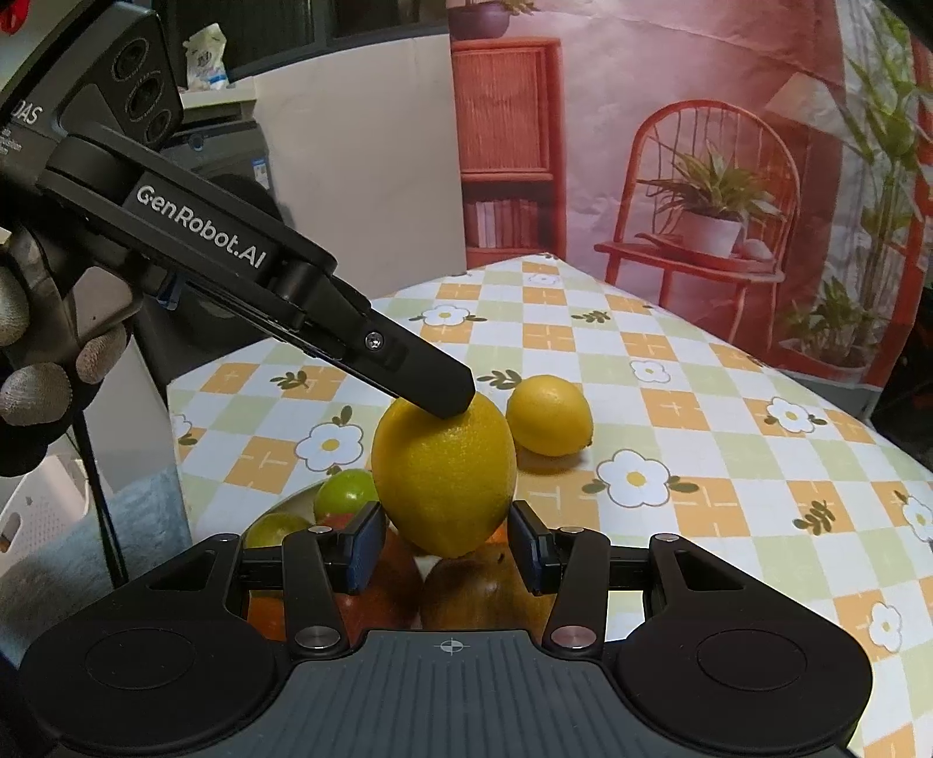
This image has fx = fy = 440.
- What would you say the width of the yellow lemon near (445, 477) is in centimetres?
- 4.6 centimeters
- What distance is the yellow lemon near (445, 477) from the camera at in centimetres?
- 12.6 centimeters
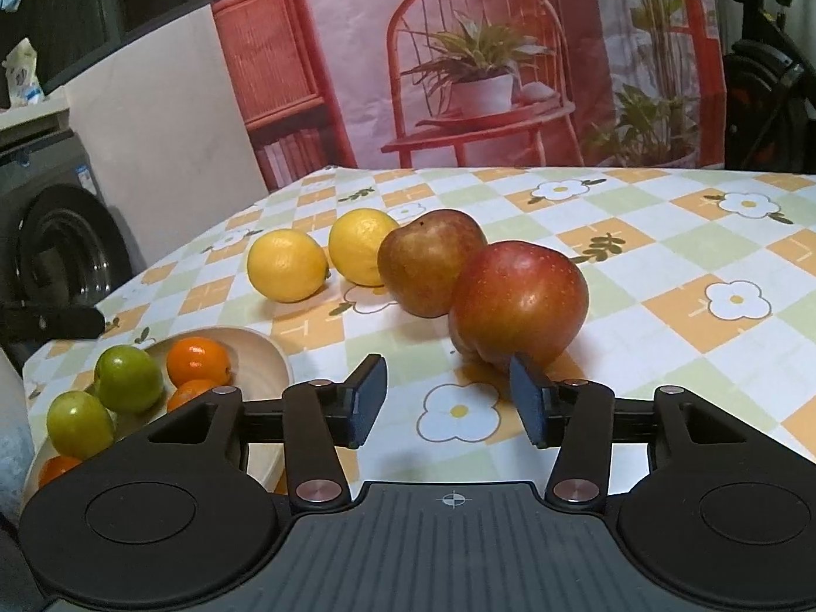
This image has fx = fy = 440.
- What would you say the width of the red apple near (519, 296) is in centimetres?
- 6.0 centimeters
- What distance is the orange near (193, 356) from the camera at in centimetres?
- 21.7 centimeters
